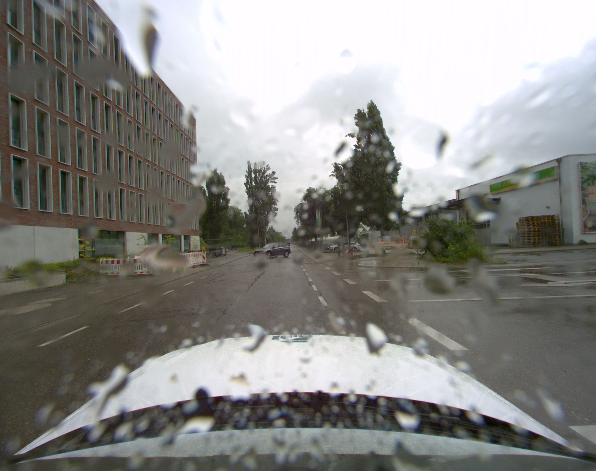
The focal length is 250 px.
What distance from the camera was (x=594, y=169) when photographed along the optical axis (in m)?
23.2

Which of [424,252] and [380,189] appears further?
[380,189]

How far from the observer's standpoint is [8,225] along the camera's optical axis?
518 inches

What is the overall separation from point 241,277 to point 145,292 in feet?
11.5

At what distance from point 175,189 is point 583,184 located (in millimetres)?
41873

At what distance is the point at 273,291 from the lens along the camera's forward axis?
727cm

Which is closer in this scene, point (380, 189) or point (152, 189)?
point (380, 189)

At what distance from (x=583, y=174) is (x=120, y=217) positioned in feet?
135

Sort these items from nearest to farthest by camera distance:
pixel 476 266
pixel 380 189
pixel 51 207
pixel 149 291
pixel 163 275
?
pixel 149 291 < pixel 163 275 < pixel 476 266 < pixel 51 207 < pixel 380 189

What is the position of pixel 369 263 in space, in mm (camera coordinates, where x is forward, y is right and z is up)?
(16371, 4588, -1780)

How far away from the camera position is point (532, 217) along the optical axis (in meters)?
23.3

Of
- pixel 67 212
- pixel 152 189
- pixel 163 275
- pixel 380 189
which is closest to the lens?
pixel 163 275

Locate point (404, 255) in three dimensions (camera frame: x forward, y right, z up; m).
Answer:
(19.73, 8.17, -1.55)

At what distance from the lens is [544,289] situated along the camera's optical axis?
710cm

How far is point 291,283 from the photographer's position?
8.83 meters

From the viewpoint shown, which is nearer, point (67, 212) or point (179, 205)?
point (67, 212)

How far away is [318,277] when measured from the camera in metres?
10.4

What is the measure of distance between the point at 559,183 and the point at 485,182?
29.0 feet

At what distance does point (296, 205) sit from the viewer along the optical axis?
50.0 m

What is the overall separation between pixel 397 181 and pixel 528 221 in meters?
13.4

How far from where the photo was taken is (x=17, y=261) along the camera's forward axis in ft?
44.2

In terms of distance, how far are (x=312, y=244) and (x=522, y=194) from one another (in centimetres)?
3020

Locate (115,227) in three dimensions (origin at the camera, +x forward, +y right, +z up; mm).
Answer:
(21049, -15731, 661)
